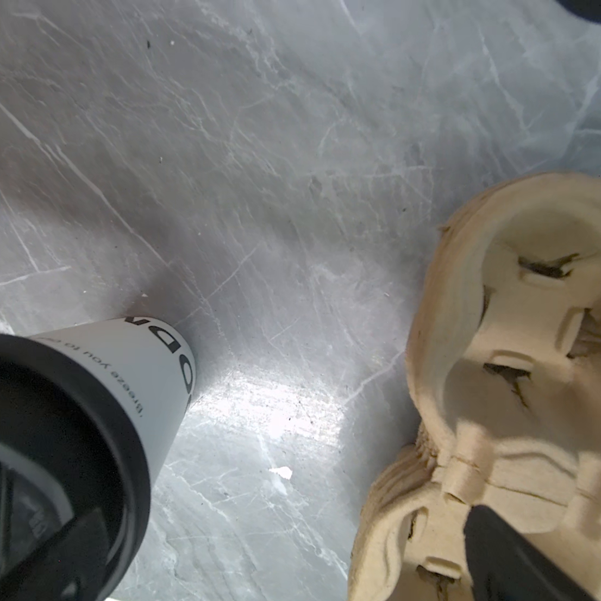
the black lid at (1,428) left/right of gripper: left
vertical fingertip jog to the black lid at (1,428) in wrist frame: up: 2.4 centimeters
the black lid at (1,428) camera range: 9.1 centimeters
